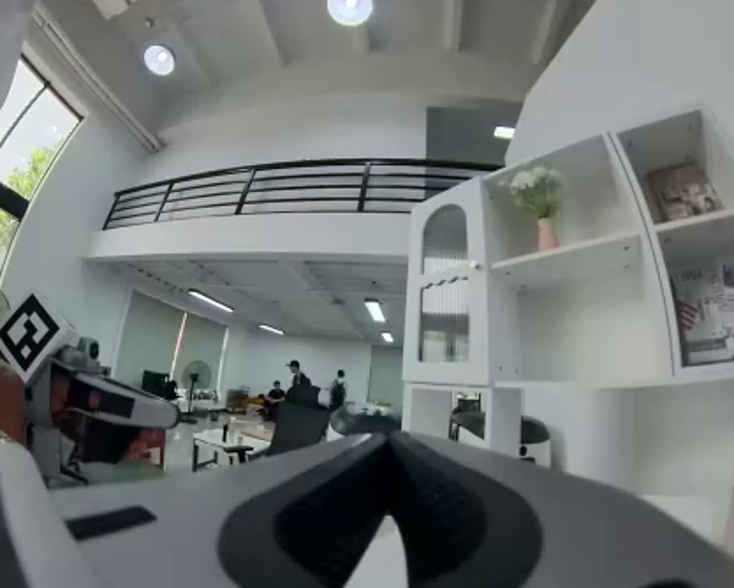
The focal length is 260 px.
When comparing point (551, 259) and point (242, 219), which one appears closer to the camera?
point (551, 259)

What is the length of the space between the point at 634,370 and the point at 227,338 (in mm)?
7925

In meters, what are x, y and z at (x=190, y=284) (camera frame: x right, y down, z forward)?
(-3.315, -0.190, 4.586)

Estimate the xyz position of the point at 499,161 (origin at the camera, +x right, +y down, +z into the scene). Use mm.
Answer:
(2215, -2297, 3943)

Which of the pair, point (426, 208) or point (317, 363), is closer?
point (426, 208)

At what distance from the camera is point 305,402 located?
199.3 centimetres

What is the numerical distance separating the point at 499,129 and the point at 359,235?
3.11 meters

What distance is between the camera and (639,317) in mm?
504

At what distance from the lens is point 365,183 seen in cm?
289.3

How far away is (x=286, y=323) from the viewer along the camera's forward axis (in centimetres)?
644.5

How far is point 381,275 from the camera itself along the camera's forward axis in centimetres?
348.1

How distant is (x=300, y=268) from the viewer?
3262 millimetres

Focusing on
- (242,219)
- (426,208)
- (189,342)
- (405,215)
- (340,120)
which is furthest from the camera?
(189,342)

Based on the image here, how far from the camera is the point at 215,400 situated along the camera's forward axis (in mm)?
6448

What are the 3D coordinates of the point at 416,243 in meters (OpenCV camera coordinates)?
(0.176, -0.181, 0.934)

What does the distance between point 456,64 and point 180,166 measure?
15.541 feet

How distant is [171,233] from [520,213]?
374.8 cm

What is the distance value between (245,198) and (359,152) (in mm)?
1565

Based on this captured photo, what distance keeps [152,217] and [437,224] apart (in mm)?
4427

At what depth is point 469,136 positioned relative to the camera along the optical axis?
366.7cm

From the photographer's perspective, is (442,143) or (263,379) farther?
(263,379)

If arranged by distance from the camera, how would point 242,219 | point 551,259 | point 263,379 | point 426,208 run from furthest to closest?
point 263,379 → point 242,219 → point 426,208 → point 551,259

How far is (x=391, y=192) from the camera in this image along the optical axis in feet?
9.39
